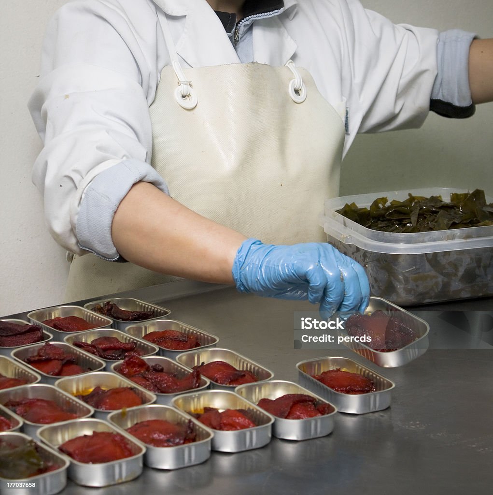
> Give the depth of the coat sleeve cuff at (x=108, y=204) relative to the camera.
52.0 in
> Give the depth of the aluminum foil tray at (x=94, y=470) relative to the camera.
39.7 in
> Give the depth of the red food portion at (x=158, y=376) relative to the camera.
46.6 in
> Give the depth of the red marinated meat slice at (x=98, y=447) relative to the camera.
40.6 in
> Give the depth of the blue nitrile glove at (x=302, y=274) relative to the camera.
48.4 in
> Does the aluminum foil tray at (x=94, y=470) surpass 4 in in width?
no
